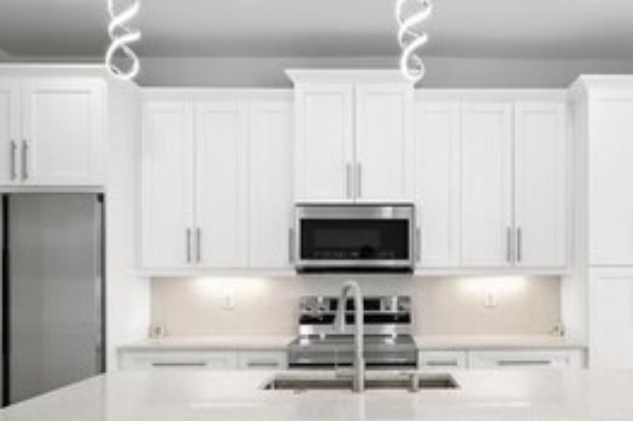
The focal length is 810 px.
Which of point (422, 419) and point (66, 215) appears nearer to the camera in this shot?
point (422, 419)

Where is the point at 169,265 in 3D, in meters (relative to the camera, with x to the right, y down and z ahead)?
(-0.88, 0.35, 5.07)

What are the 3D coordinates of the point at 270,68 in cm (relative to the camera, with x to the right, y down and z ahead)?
(-29, -93, 556)

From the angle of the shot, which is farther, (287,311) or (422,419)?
(287,311)

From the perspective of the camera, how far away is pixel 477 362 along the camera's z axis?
4.62 meters

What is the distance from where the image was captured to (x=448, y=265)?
498 centimetres

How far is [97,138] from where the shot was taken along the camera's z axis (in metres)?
4.76

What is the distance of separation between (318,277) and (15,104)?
2.04 metres

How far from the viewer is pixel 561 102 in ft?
16.5

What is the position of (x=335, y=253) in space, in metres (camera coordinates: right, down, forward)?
(0.13, 0.27, 4.90)

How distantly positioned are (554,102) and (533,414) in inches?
131

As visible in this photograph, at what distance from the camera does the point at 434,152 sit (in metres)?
5.02

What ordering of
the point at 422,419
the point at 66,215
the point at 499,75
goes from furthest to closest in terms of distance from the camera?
the point at 499,75 > the point at 66,215 > the point at 422,419

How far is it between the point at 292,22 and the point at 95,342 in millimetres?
2122

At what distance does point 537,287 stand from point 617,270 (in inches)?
28.4

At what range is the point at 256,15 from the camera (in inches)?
185

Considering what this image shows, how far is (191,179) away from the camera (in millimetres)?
5110

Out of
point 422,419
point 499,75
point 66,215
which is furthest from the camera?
point 499,75

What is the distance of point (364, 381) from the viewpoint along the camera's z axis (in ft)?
9.40

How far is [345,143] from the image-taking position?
4977 millimetres

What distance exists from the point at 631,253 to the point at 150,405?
327 centimetres

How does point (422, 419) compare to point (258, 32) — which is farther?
point (258, 32)

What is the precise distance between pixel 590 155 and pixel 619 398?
2.63m
